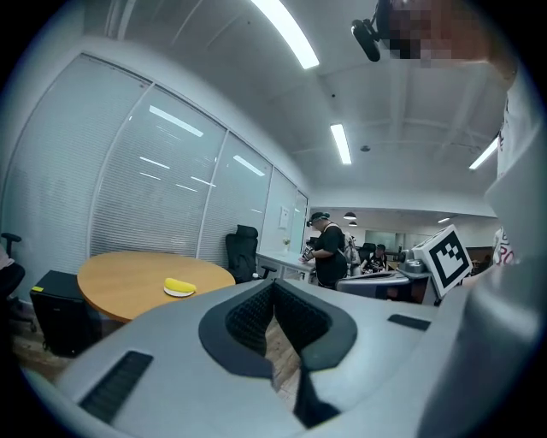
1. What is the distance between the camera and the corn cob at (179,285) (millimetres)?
Its depth is about 495 mm.
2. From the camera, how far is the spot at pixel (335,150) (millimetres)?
About 3002 mm.
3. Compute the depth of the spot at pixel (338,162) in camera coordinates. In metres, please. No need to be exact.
Around 3.34 m.
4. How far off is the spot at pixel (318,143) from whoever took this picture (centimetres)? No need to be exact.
Somewhere near 296 cm.
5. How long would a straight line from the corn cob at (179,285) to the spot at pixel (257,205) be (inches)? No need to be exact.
The distance is about 67 in.
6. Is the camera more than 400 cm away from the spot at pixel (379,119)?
no
